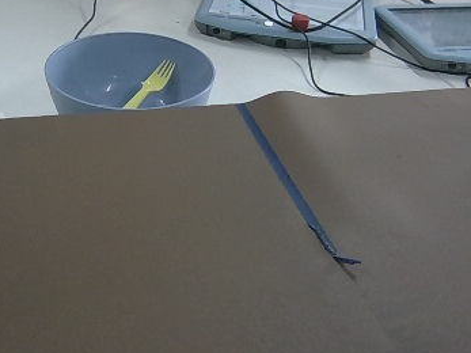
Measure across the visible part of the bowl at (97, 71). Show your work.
Physical size: about 19.3 cm
Opposite edges: (45, 75), (212, 66)
Apparent size = sqrt((212 - 45)^2 + (75 - 66)^2) = 167 px
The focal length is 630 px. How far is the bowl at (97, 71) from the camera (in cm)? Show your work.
Distance = focal length * physical size / apparent size = 630 * 19.3 / 167 = 72.8 cm
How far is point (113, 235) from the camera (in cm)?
47.9
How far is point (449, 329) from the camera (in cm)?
42.1
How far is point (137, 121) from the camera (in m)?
0.617
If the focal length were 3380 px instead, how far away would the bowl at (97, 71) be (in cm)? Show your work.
Distance = focal length * physical size / apparent size = 3380 * 19.3 / 167 = 390.6 cm
